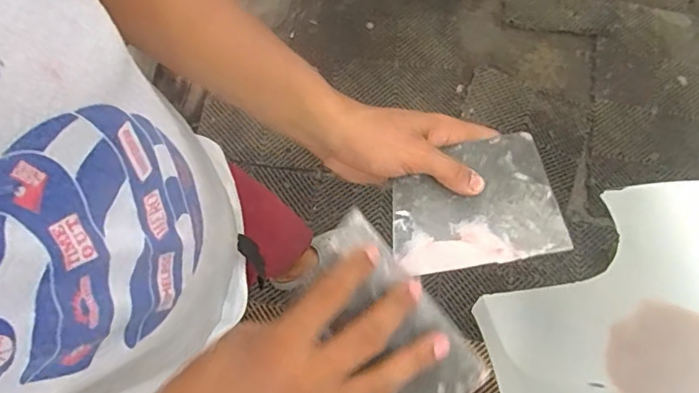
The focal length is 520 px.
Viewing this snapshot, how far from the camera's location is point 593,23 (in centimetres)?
177.8

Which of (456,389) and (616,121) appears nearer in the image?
(456,389)

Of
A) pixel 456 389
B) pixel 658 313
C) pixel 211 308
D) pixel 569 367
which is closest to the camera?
pixel 456 389

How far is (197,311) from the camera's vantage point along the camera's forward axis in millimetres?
455

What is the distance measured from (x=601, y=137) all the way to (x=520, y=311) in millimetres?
928

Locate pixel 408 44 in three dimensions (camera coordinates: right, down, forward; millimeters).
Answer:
(196, -506, 1720)

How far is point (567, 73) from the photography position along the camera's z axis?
1704 mm

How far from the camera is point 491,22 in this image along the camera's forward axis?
179.0 cm

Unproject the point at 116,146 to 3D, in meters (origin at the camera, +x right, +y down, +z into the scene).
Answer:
(-0.142, -0.031, 0.315)

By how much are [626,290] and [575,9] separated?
4.562ft

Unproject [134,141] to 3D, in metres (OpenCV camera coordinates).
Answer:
(-0.137, -0.035, 0.331)

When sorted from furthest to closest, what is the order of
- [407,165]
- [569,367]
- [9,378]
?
[569,367], [407,165], [9,378]

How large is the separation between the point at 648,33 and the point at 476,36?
0.591 m

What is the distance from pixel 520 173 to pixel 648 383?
1.397 ft

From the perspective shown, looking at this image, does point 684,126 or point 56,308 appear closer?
point 56,308

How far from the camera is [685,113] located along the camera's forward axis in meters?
1.701

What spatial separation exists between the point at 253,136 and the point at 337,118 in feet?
4.102

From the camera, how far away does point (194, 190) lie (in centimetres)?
41.1

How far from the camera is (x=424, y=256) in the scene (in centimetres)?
40.9

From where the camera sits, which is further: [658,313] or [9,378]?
[658,313]

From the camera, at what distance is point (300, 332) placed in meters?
0.297

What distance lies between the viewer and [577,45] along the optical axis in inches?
69.25

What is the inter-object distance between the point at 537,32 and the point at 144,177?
67.26 inches
